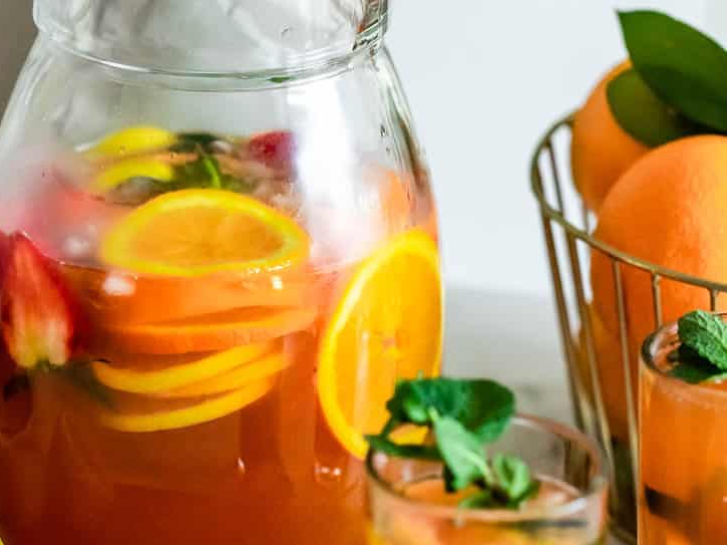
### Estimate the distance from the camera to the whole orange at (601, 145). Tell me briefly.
Around 90.7 cm.

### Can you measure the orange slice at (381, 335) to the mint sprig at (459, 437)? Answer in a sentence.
My estimate is 13.9 cm.

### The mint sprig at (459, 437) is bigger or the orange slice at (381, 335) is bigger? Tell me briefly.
The orange slice, at its longest.

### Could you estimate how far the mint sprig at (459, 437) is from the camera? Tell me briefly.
Estimated at 67.5 cm.

